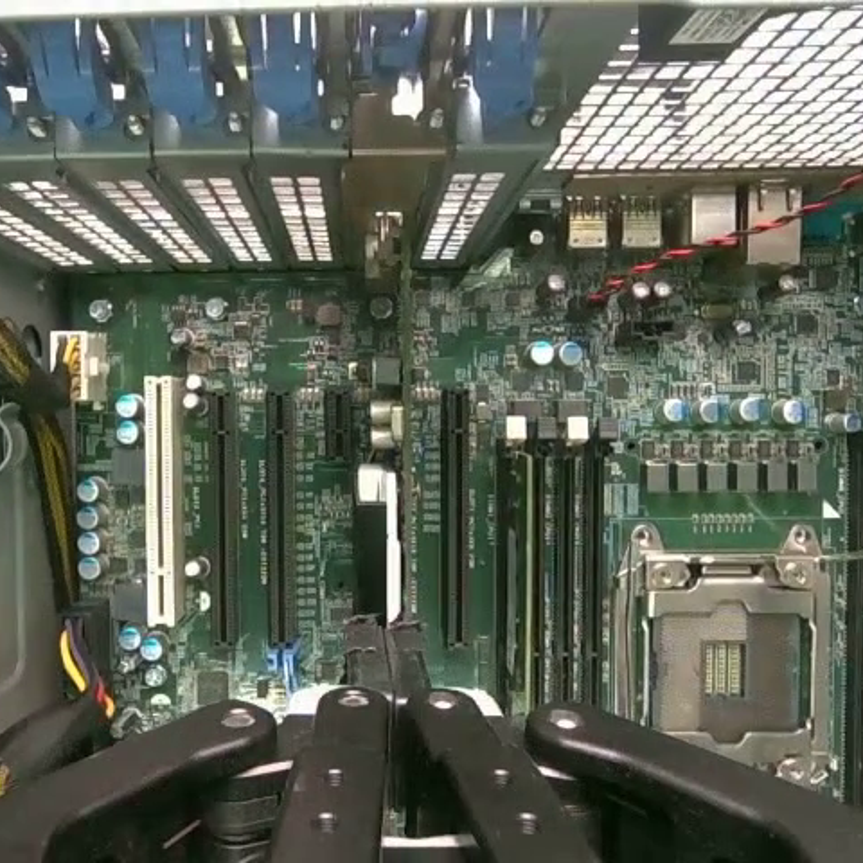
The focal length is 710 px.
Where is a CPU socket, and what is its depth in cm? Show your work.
Pixel: (721, 655)
Edges: (617, 654), (831, 654)
Apparent size = 831 − 617 = 214 px
Actual size ≈ 7.6 cm
Depth = focal length × actual size / apparent size = 710 × 7.6 / 214 = 25.2 cm
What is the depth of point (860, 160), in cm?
20.7
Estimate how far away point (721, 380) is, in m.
0.248
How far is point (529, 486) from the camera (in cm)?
24.5
